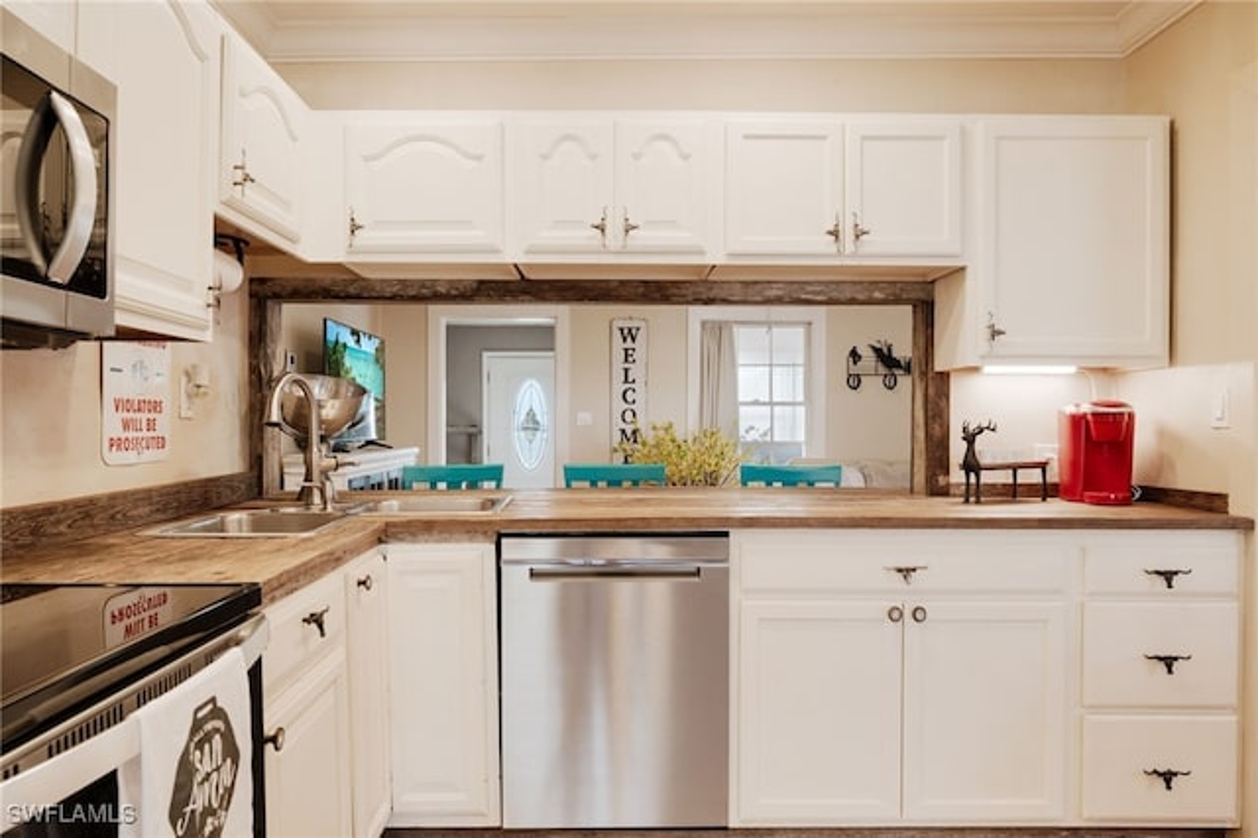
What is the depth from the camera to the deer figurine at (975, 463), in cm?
252.3
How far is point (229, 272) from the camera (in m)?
2.119
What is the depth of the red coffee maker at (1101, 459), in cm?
249.2
